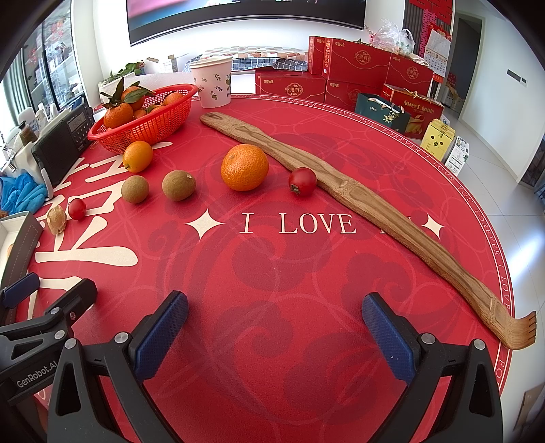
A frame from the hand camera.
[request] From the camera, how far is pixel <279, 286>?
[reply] 11.8 centimeters.
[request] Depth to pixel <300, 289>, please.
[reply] 11.7 centimeters.
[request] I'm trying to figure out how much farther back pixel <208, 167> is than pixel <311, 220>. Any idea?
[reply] 3.7 centimeters.
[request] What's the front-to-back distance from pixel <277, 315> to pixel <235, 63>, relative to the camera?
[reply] 91.3 centimeters.
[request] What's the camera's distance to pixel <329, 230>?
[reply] 14.2 centimeters.
